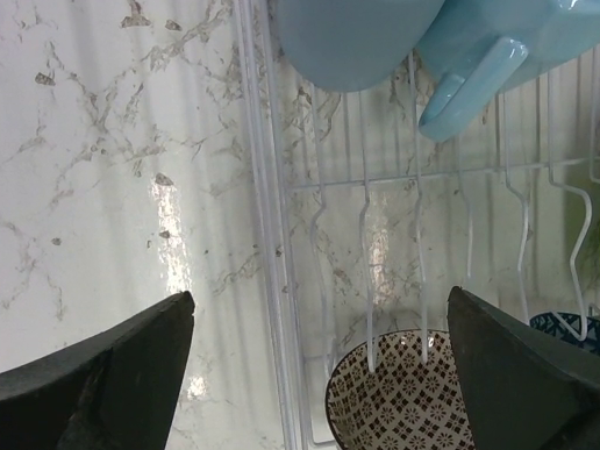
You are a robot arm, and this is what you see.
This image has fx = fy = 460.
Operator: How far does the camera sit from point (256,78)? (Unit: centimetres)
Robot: That's 28.1 centimetres.
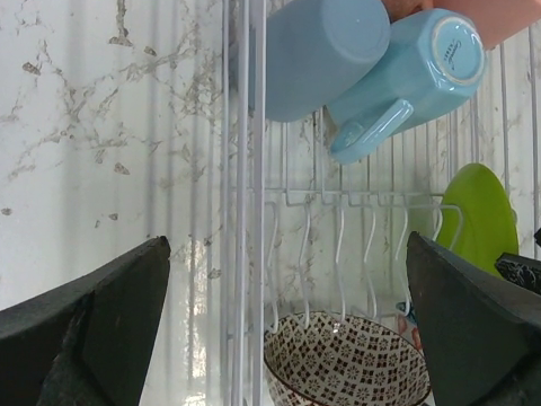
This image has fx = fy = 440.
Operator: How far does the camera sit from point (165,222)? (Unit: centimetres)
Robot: That's 32.8 centimetres.
